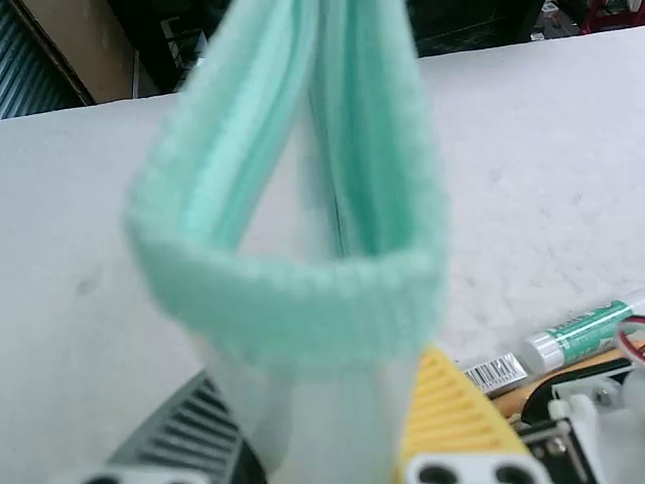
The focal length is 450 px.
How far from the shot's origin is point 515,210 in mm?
312

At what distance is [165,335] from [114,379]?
35 millimetres

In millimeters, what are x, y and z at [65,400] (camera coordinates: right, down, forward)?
(-139, 86, 248)

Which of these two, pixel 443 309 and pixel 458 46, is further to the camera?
pixel 458 46

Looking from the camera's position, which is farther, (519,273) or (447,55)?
(447,55)

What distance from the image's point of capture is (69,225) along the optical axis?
33.0cm

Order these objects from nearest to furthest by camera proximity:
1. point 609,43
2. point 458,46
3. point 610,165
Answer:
point 610,165 → point 609,43 → point 458,46

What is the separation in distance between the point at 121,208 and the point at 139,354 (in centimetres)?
12.5

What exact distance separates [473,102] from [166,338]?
0.307 m

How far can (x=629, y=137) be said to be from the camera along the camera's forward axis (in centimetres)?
35.0

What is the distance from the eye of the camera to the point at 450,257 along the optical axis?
289 mm

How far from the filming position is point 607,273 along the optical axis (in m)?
0.276

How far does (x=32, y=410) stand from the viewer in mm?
245

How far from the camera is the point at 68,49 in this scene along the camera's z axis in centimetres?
87.0

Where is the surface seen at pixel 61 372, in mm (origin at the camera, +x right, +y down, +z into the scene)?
(-147, 74, 259)

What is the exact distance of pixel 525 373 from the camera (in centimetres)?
22.8

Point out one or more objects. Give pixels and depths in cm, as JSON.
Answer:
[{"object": "green-and-white glue stick", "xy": [581, 330], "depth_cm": 23.2}]

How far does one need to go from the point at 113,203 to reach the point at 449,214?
9.69 inches
